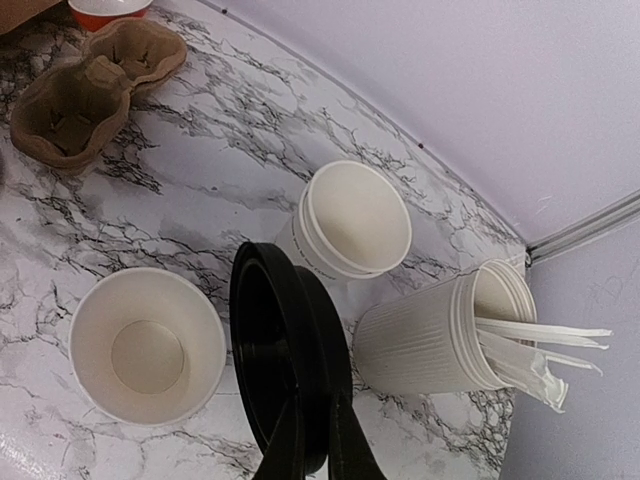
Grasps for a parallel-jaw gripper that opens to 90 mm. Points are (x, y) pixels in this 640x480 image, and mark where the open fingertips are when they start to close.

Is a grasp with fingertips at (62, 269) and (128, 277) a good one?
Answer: No

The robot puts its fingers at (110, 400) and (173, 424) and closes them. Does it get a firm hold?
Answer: No

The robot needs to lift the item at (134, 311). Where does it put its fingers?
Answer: [[54, 332], [123, 341]]

